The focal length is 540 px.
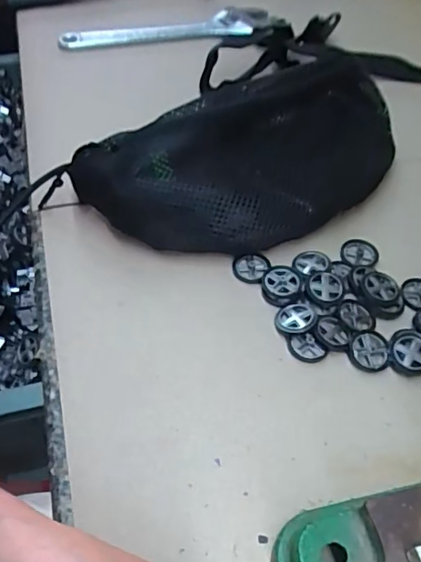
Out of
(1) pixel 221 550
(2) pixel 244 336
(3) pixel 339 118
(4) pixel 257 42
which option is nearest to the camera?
(1) pixel 221 550

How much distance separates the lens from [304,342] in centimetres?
34.8

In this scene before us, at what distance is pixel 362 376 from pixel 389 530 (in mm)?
112

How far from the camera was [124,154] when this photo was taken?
0.370m

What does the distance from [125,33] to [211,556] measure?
52.2 centimetres

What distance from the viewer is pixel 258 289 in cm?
37.8

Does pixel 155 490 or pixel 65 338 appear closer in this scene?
pixel 155 490

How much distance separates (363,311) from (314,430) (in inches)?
3.73

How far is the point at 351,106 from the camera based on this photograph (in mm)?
461

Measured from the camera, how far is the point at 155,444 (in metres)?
0.305

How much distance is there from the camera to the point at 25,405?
0.381 m

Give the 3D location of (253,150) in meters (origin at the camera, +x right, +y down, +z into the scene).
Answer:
(0.031, -0.095, 0.395)

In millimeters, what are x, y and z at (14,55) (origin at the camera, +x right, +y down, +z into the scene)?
(-238, -272, 651)

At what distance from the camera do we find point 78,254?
0.401 m

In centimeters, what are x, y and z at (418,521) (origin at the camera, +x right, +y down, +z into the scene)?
(9.5, 10.9, 24.3)

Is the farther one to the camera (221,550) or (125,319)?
(125,319)

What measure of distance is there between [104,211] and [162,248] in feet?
0.174

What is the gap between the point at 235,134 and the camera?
38.9 cm

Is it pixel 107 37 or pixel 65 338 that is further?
pixel 107 37

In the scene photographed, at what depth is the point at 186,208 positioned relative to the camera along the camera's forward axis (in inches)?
14.71

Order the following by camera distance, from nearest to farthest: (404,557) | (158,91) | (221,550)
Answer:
(404,557) → (221,550) → (158,91)

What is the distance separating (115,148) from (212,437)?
0.206 metres

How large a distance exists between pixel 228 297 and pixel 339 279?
0.261ft
